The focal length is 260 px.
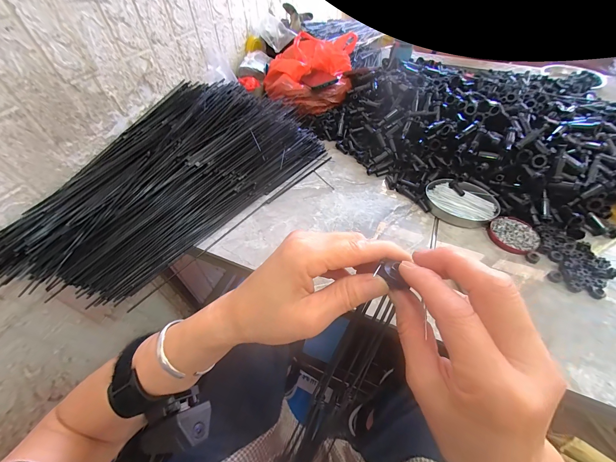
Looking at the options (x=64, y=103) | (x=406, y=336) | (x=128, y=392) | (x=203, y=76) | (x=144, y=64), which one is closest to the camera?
(x=406, y=336)

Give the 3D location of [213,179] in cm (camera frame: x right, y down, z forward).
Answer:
(-19.0, -10.3, 52.5)

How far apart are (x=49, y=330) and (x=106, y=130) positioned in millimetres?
443

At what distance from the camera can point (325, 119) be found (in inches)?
27.77

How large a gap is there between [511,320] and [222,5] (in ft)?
3.041

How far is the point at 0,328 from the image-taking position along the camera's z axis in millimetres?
479

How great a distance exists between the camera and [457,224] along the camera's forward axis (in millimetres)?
515

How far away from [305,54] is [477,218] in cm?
66.2

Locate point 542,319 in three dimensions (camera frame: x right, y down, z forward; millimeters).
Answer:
(354, 133, 394)

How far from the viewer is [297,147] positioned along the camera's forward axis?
2.037ft

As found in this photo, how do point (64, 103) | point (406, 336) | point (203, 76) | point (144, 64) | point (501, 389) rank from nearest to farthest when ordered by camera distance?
point (501, 389)
point (406, 336)
point (64, 103)
point (144, 64)
point (203, 76)

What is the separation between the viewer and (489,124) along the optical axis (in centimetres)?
56.9

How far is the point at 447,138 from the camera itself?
558mm

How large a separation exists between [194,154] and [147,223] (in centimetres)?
17.2

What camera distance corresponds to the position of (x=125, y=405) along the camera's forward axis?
8.79 inches

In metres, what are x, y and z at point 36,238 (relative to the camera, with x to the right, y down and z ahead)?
(-0.445, 0.013, 0.427)

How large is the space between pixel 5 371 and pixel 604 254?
3.790 feet

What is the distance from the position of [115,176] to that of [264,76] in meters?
0.540

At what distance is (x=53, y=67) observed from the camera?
0.432 m

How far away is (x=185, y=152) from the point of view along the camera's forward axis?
54.7 cm

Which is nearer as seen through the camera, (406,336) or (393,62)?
(406,336)

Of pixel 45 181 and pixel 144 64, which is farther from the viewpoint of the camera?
pixel 144 64
